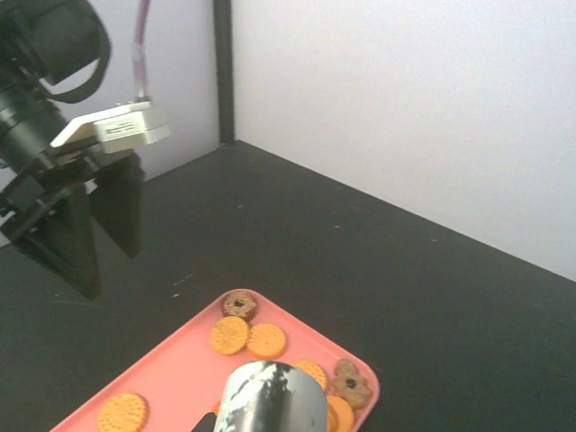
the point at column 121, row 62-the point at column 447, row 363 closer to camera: The point at column 447, row 363.
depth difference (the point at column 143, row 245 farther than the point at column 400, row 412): 8 in.
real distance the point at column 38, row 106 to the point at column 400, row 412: 17 in.
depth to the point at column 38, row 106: 10 in.
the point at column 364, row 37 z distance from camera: 25 in.
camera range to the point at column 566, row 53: 20 in.
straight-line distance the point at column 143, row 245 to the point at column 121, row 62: 14 in.
